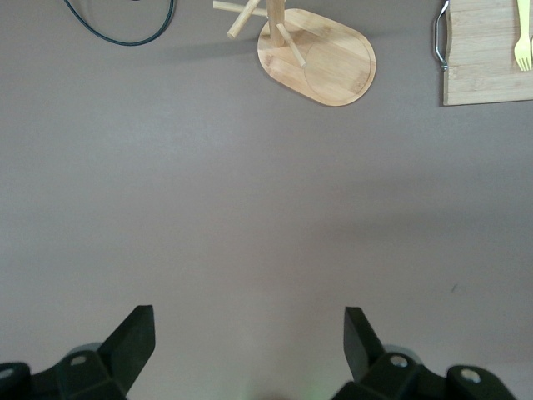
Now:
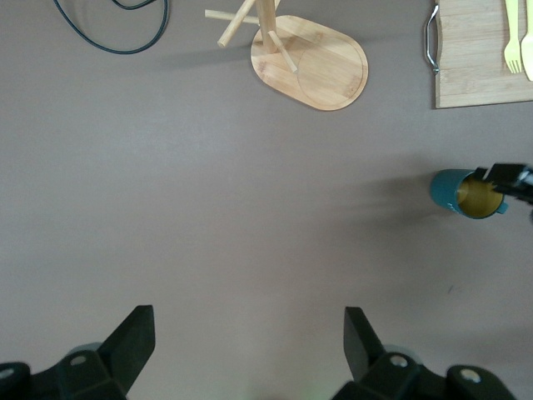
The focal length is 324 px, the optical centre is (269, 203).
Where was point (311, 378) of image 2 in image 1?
[313, 375]
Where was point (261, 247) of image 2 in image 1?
[264, 243]
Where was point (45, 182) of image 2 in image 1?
[47, 174]
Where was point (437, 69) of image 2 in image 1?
[446, 66]
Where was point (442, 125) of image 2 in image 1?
[449, 123]
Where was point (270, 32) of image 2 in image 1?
[278, 25]
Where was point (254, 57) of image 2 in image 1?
[261, 50]
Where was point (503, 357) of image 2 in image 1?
[505, 357]
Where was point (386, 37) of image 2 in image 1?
[394, 33]
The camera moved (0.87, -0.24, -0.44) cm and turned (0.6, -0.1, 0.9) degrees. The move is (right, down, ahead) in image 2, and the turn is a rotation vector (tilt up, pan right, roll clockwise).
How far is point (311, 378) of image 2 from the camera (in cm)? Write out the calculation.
In image 1: (313, 375)
Lens distortion: small
Corrected for the turn = (313, 375) rotated by (-0.6, 0.1, -0.9) degrees = (317, 379)
Shift in x = 317 − 311 = 6 px, too small to triangulate
Depth by eye ≈ 69.2 cm
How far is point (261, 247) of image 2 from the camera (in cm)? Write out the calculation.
In image 1: (264, 243)
Lens distortion: small
Corrected for the turn = (264, 243) rotated by (-0.6, 0.1, -0.9) degrees = (265, 247)
Shift in x = 265 − 261 = 4 px, too small to triangulate
Depth by eye ≈ 65.2 cm
